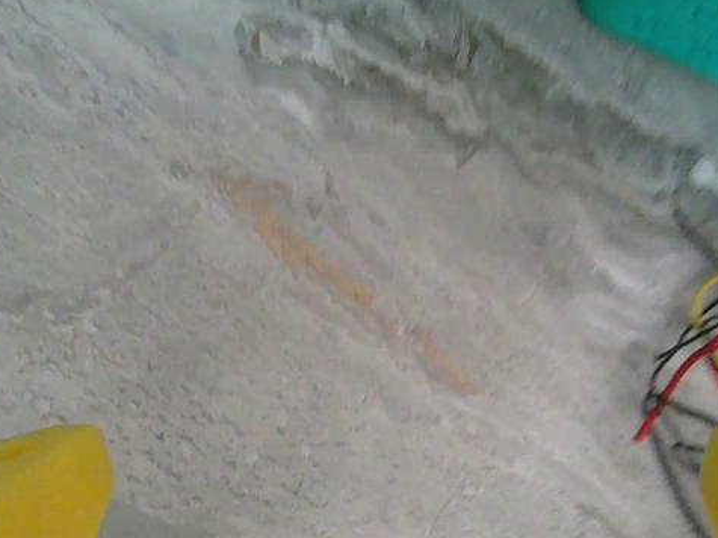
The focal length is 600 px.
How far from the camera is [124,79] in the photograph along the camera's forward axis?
20.3cm

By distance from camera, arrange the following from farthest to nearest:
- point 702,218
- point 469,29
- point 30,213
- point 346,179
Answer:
point 702,218, point 469,29, point 346,179, point 30,213

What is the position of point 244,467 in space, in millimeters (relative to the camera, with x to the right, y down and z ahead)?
(-36, 63, 195)

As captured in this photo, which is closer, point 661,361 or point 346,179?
point 346,179

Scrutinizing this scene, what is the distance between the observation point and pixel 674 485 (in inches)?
9.41

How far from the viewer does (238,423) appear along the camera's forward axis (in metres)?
0.196

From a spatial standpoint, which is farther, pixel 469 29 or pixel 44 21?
pixel 469 29

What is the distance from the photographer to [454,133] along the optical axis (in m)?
0.237

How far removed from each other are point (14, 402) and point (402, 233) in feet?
0.443

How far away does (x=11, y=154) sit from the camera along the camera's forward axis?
190 mm

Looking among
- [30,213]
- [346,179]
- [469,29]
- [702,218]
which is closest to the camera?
[30,213]

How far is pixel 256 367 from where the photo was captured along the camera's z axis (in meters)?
0.200

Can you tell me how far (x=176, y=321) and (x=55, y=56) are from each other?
3.80 inches

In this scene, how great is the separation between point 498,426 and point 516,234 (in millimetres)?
75

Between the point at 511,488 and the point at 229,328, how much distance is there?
0.118 m

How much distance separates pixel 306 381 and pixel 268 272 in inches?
1.54

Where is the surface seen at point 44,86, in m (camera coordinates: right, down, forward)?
(-0.102, -0.059, 0.195)

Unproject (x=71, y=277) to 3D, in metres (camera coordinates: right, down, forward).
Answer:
(-0.089, 0.002, 0.189)

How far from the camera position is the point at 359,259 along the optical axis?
217mm

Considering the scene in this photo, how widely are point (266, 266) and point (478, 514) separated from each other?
0.116 meters

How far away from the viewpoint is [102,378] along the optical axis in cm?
18.7

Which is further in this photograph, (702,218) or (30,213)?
(702,218)

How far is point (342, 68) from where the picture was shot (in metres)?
0.227
